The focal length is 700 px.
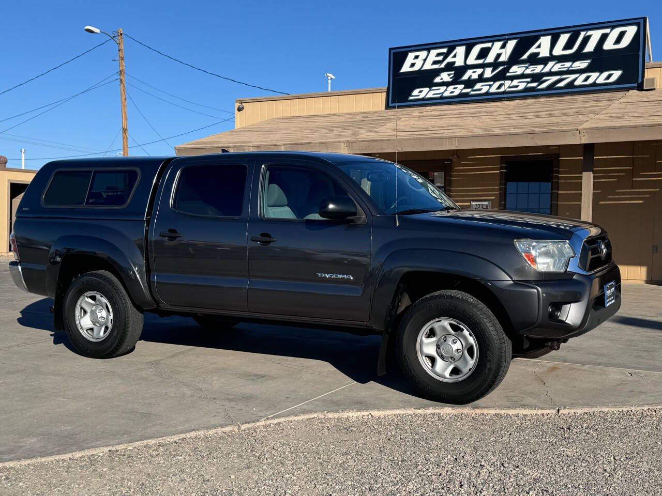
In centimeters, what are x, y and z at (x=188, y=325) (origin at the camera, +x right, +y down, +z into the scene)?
(-179, 98, 887)

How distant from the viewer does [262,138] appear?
15461 mm

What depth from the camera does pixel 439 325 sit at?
207 inches

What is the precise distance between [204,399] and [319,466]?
1.65 m

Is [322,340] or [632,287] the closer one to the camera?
[322,340]

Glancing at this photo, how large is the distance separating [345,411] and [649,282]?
1102cm

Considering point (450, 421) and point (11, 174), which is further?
point (11, 174)

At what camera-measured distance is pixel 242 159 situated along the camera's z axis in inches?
248

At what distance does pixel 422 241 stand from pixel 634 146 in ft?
33.8

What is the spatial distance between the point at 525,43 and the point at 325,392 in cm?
1150

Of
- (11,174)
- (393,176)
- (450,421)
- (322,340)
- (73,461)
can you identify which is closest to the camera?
(73,461)

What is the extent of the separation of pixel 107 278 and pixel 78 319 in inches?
21.4

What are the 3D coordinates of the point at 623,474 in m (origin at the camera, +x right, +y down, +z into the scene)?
(1.61, 1.25, 3.88)

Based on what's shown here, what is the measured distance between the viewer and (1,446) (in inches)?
172

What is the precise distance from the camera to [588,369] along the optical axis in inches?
249

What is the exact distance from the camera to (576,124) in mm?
11688

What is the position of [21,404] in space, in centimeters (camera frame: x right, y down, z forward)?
(-231, 117, 525)

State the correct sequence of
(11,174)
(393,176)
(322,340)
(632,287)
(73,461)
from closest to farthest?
1. (73,461)
2. (393,176)
3. (322,340)
4. (632,287)
5. (11,174)

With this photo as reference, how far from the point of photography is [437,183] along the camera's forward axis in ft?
53.3

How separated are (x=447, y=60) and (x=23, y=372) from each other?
39.7 ft

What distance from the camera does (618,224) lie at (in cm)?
1427

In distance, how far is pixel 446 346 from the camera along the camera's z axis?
5242mm

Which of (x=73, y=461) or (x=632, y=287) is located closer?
(x=73, y=461)
